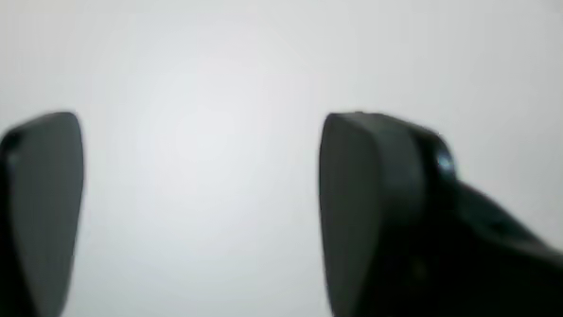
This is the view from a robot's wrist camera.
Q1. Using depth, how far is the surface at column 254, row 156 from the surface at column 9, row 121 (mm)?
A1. 108 mm

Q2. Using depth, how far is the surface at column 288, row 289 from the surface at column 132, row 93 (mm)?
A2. 111 mm

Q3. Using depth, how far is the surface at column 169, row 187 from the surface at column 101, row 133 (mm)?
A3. 38 mm

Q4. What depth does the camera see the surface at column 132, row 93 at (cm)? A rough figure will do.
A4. 23 cm

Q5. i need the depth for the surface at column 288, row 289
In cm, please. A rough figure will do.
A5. 22 cm

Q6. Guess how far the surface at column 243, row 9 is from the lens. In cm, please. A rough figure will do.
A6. 27 cm

